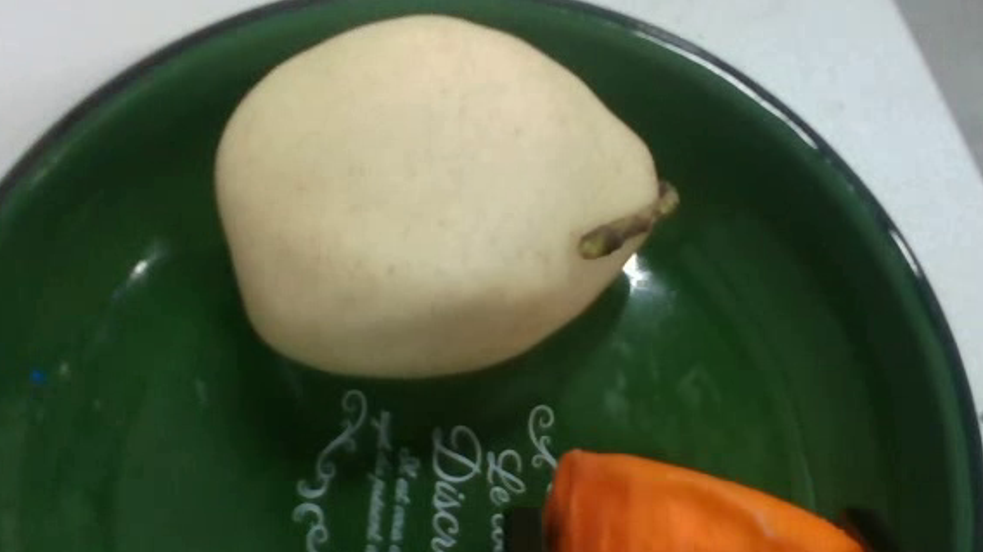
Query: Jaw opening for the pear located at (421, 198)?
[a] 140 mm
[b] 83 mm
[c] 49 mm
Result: b
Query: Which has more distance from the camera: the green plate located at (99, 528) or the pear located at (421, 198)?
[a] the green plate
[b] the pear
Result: a
